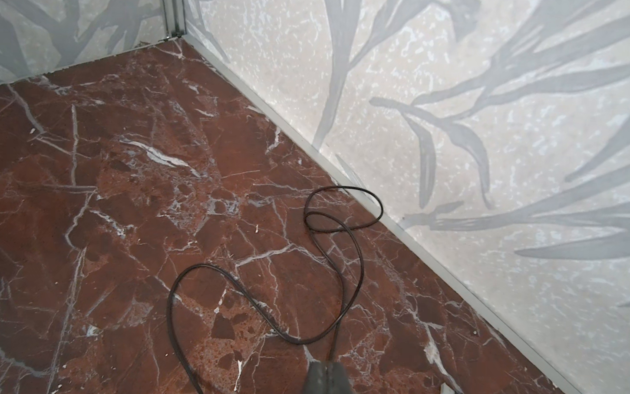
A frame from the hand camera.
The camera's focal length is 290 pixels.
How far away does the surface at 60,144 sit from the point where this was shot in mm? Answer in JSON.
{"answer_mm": 410}
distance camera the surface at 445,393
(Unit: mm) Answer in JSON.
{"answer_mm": 345}
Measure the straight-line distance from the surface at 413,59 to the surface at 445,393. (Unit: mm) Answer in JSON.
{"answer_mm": 384}
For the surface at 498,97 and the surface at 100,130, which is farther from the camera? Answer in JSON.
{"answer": "surface at 100,130"}
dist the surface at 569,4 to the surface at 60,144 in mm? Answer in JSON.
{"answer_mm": 594}
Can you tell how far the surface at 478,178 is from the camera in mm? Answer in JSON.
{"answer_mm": 378}
